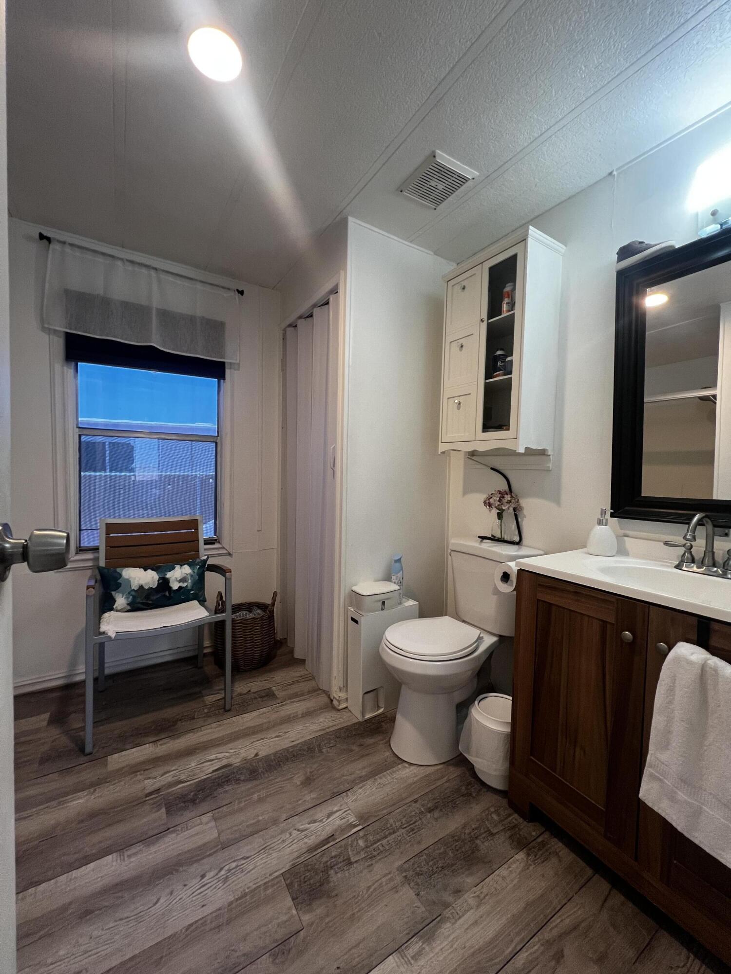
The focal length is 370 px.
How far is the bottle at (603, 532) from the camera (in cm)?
138.0
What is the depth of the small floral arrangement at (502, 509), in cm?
167.6
